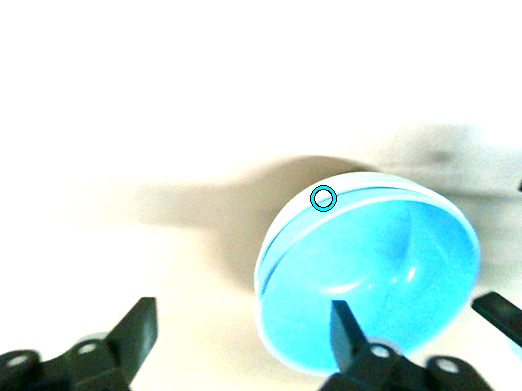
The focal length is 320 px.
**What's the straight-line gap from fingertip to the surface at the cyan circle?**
3.0 inches

